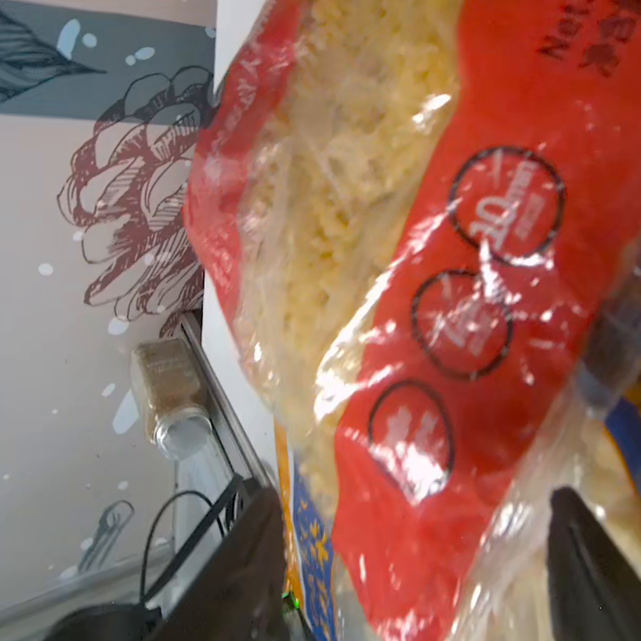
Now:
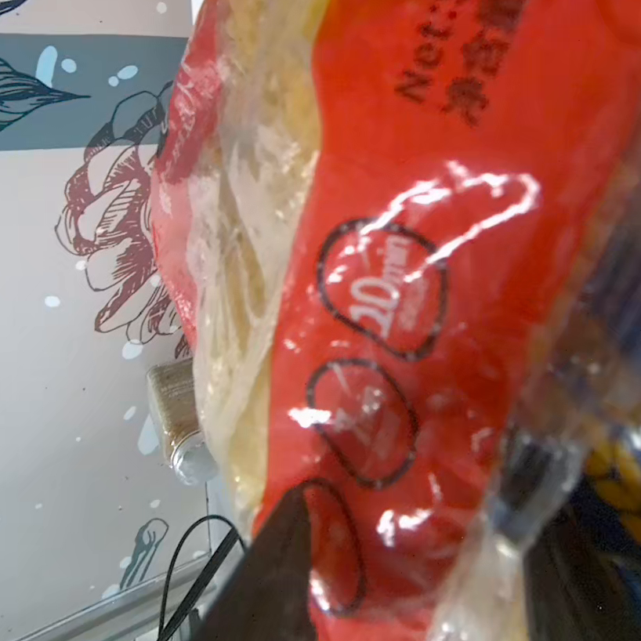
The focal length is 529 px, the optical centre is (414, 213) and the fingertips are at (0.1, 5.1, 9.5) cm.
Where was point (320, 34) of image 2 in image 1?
[464, 9]
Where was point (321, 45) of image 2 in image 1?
[465, 17]
